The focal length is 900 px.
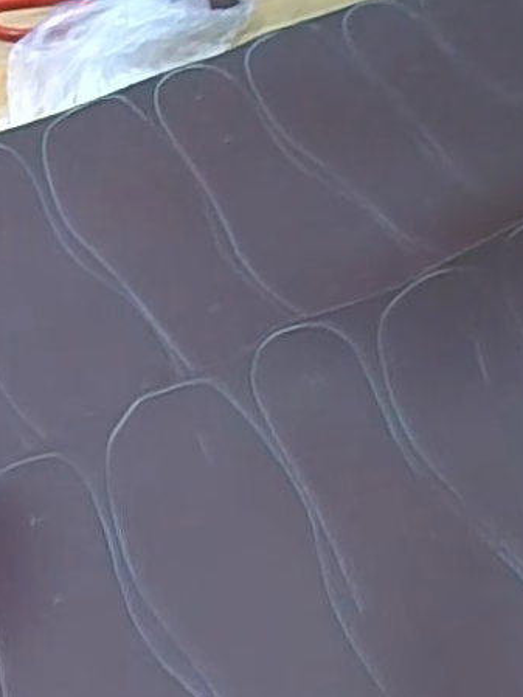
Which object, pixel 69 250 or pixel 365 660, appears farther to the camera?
pixel 69 250

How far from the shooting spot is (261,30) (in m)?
0.668

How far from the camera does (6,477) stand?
1.504ft

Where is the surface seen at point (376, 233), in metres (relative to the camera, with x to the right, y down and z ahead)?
(0.071, -0.073, 0.569)

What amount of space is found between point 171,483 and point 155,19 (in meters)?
0.341

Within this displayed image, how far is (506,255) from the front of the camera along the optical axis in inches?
21.05

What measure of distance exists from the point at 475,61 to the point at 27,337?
400 mm

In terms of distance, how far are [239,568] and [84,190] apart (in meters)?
0.272

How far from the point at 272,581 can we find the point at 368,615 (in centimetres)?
4.6

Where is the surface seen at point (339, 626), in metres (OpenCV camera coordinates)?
(0.033, 0.122, 0.417)

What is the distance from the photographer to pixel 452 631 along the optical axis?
436mm

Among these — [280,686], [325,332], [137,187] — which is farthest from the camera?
[137,187]

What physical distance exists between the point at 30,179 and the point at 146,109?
0.323 feet

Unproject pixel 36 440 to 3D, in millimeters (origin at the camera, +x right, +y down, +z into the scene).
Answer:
(-119, 49, 471)

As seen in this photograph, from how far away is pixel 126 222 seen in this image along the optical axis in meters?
0.563

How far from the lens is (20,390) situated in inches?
19.32

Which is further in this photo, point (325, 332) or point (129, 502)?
point (325, 332)

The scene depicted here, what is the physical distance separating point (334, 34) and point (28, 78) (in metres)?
0.230

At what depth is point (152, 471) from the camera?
0.459 meters

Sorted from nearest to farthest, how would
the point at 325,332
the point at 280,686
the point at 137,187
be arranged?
1. the point at 280,686
2. the point at 325,332
3. the point at 137,187

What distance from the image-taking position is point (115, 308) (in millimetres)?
522

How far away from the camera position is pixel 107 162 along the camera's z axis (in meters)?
0.585

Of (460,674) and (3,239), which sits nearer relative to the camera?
(460,674)
